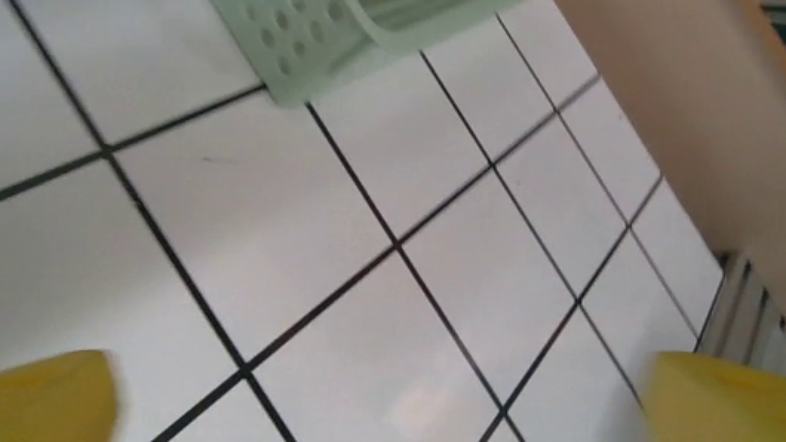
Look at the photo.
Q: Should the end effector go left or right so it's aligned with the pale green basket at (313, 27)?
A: Should be left.
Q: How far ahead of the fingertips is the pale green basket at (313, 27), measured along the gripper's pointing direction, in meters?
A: 0.169 meters.
